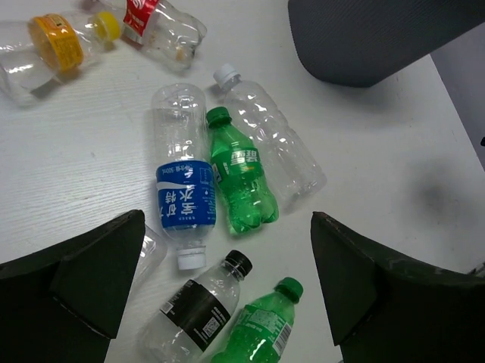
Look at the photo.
If I put my fingers on the left side of the blue-labelled bottle located at (x=184, y=174), from the camera's view, are they between the blue-labelled bottle located at (x=184, y=174) and the yellow screw cap located at (x=108, y=30)? yes
If the arm on the image's left takes whichever of the two is further left, which does it take, the blue-labelled bottle located at (x=184, y=174) or the yellow screw cap located at (x=108, y=30)? the yellow screw cap
